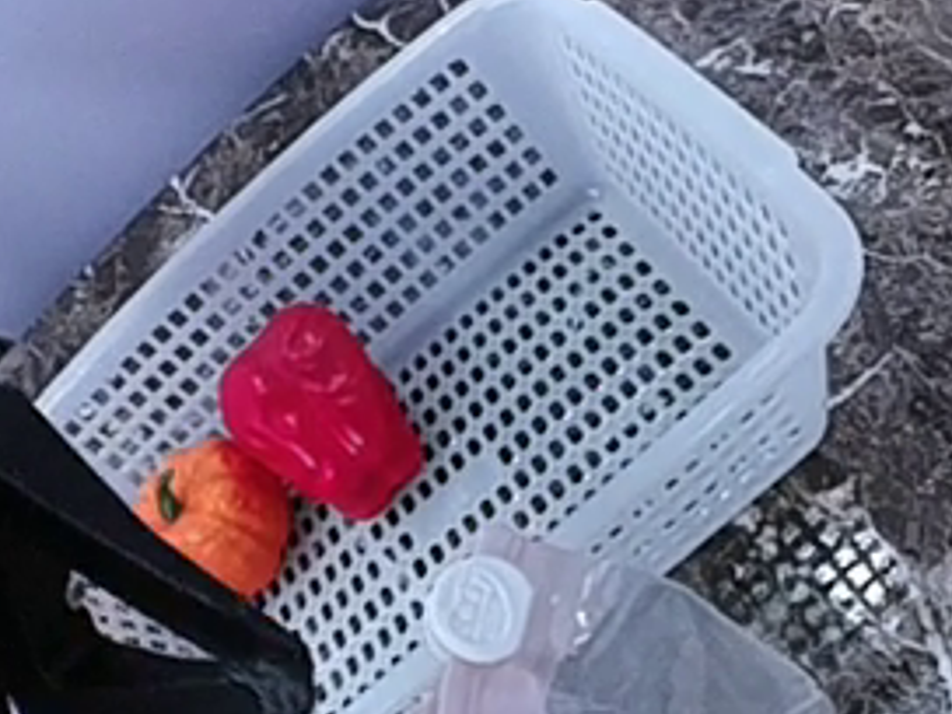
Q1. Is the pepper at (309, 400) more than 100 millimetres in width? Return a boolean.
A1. False

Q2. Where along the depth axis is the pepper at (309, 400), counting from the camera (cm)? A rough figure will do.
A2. It's roughly 48 centimetres from the lens.

